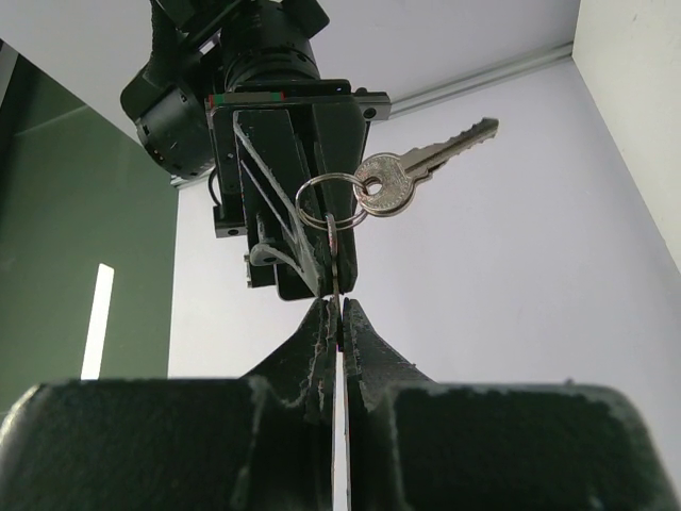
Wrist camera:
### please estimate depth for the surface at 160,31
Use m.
0.238 m.

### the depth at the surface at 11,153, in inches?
60.7 in.

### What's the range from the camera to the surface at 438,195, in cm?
81.3 cm.

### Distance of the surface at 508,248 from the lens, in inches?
28.5 in.

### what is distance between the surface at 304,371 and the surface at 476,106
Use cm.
89.0 cm.

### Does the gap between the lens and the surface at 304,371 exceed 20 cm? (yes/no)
No.

